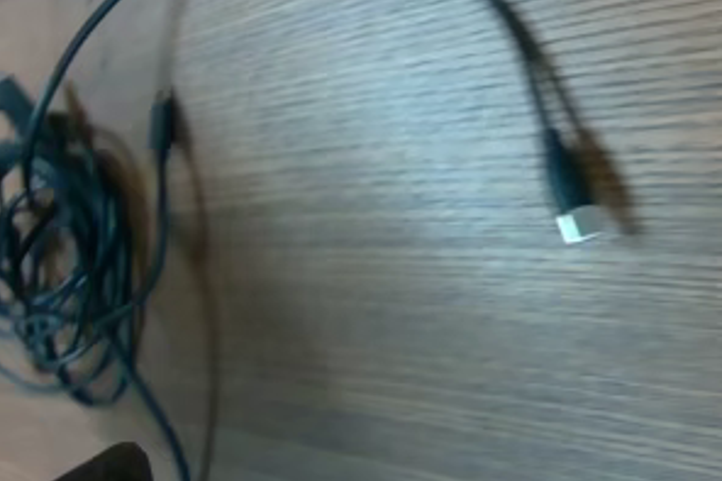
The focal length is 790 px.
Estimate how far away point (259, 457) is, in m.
0.27
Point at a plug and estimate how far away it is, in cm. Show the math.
Position in the image: (584, 220)
Endpoints: (544, 140), (589, 237)
Apparent size = sqrt((589 - 544)^2 + (237 - 140)^2) = 107 px
Real size: about 2.6 cm
Distance from the camera = focal length * real size / apparent size = 790 * 2.6 / 107 = 19.2 cm
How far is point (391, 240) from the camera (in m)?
0.23
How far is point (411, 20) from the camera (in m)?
0.22
